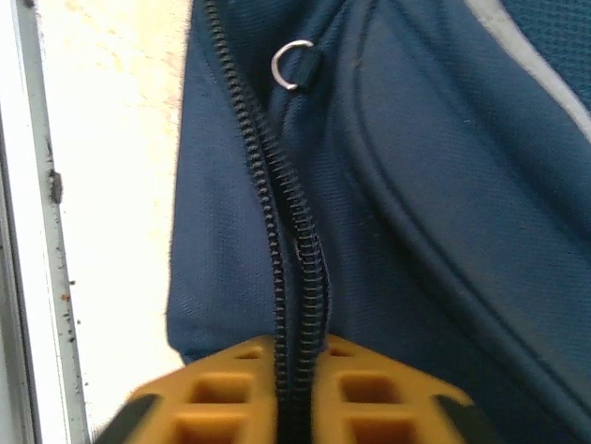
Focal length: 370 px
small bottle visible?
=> no
